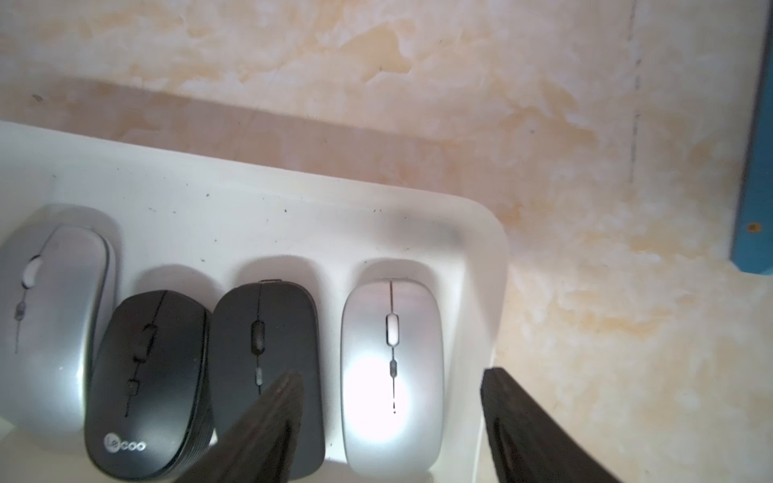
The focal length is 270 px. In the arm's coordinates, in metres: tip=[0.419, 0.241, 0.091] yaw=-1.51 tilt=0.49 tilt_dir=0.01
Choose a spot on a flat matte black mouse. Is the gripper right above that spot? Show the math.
Flat matte black mouse: at (263, 335)
Where the gripper would land: (385, 339)
Error right in the image: about -0.065 m
Error up in the image: about 0.004 m
Image right, in the arm's axes = (cos(yaw), sin(yaw)) = (cos(-1.51), sin(-1.51)) = (0.061, -0.998)
Image up, in the arm's axes = (-sin(yaw), cos(yaw)) = (0.998, 0.061)
Move = error right * image right + error up * image up = -0.065 * (0.061, -0.998) + 0.004 * (0.998, 0.061) = (0.000, 0.065) m
Target = tip + move = (0.419, 0.241) + (0.000, 0.065) = (0.419, 0.306) m
Distance to move = sqrt(0.000^2 + 0.065^2) = 0.065 m
Lined up (within 0.02 m)? 0.065 >= 0.02, so no
